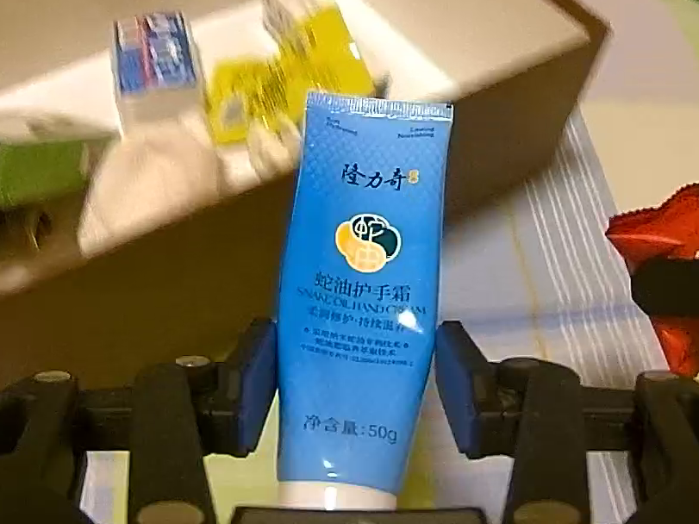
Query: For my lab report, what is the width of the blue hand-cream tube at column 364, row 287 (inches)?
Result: 1.6 in
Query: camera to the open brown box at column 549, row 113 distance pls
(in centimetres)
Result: 33.8 cm
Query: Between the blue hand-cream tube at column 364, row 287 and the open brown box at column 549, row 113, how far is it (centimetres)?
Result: 21.5 cm
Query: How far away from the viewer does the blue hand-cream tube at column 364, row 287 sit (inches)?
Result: 6.3 in
